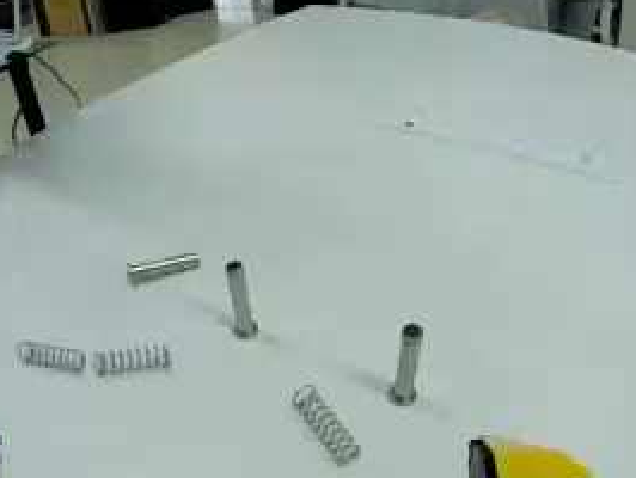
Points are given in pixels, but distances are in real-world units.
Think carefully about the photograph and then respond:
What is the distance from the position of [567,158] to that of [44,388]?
1.792 feet

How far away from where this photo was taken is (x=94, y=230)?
1.455 ft

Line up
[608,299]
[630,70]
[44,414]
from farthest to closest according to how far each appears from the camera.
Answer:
[630,70] > [608,299] > [44,414]

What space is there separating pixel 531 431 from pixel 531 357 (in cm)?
5.7

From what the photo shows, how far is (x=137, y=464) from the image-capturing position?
254 mm

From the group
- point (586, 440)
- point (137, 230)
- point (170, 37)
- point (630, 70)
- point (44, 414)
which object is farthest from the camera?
point (170, 37)

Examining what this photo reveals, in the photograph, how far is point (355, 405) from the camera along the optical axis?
290mm

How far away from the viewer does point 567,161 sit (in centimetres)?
51.1

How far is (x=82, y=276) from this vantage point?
0.392 m

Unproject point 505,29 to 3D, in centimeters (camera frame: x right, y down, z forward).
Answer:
(41.5, -43.3, 96.5)

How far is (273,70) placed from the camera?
78.2 cm

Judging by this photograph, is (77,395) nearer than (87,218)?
Yes

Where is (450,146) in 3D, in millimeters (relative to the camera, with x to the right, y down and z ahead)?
(148, -99, 541)

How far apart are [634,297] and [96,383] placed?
400 millimetres

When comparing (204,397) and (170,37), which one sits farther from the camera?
(170,37)

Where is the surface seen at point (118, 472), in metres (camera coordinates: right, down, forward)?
(-0.108, 0.134, 0.249)

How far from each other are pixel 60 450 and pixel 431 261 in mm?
296

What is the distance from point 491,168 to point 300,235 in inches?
8.69

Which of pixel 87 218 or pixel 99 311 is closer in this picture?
pixel 99 311

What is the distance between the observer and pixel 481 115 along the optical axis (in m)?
0.608

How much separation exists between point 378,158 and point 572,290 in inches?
9.82

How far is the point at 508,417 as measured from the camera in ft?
0.902

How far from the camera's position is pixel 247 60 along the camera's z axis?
2.760 ft
